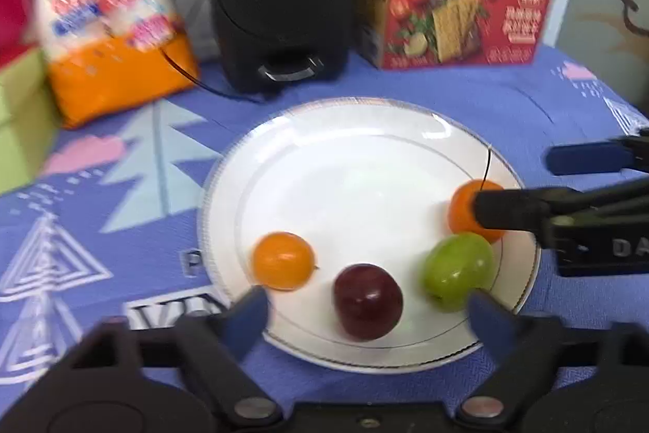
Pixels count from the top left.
### The small orange kumquat-like fruit at 283,260 narrower than 6.6 centimetres?
yes

### For the small orange kumquat-like fruit at 283,260, the stationary target, which direction must the glossy green grape-like fruit at 458,271 be moved horizontally in the image?
left

### Does the dark red plum measure under 7 centimetres across?
yes

